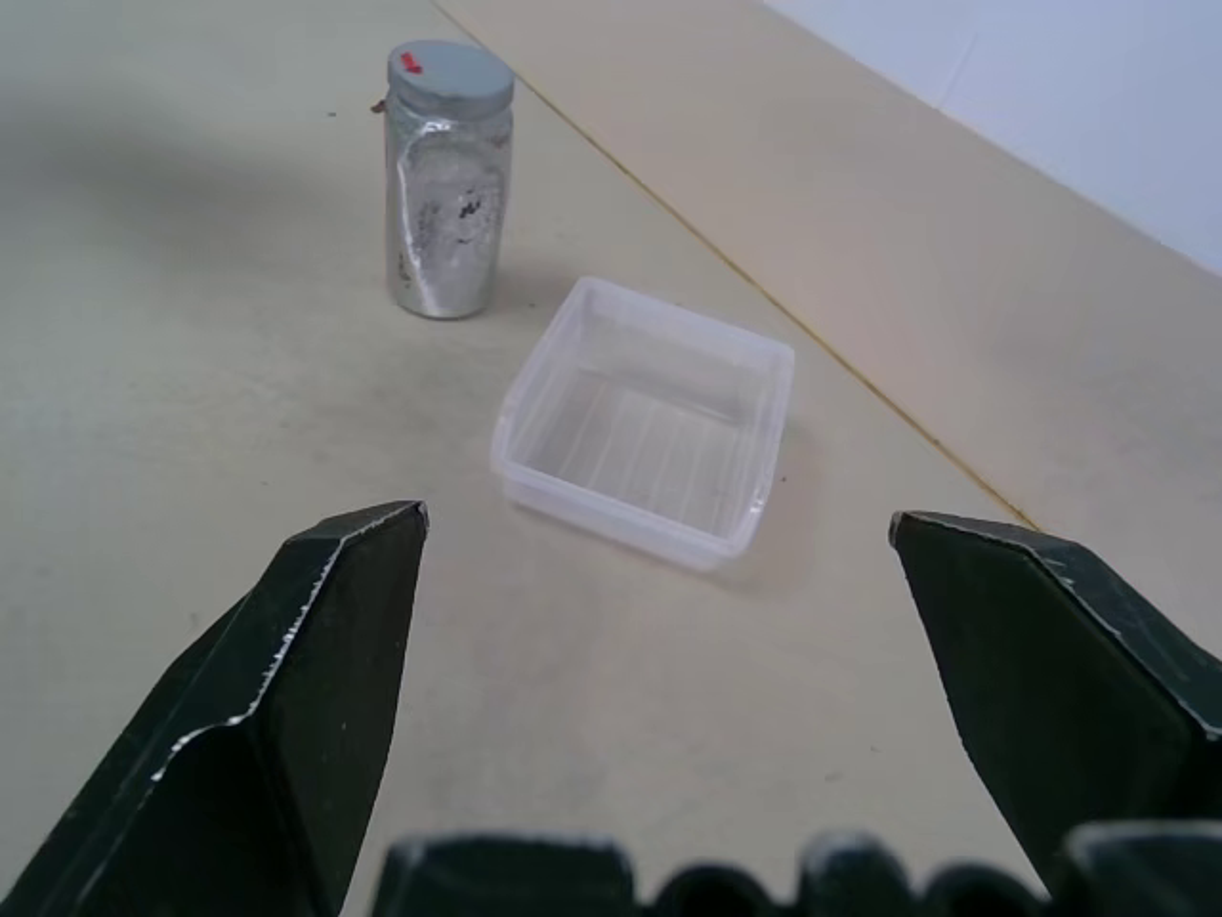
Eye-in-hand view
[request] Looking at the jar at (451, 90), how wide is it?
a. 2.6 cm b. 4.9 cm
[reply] b.
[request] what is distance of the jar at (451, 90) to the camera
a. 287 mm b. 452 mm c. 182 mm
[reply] a.
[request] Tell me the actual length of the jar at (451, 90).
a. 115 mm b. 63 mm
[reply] a.
